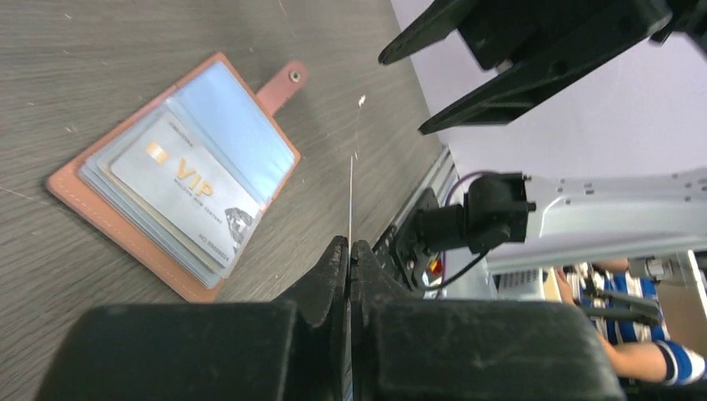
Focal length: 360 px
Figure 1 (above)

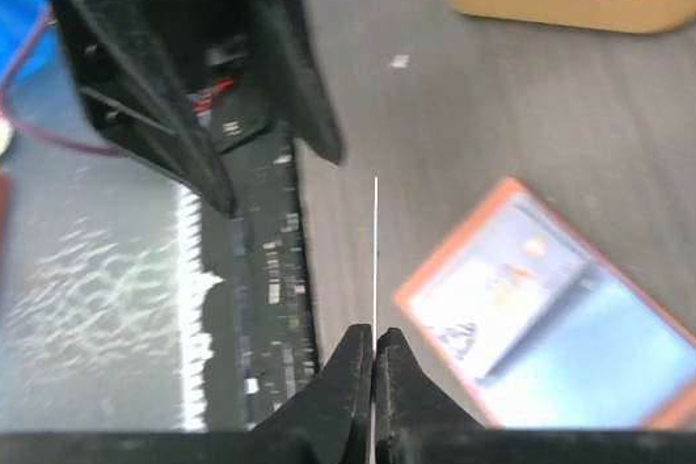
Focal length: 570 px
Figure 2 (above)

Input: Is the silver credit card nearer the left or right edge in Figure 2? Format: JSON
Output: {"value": "right"}
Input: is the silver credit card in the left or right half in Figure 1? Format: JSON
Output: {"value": "left"}
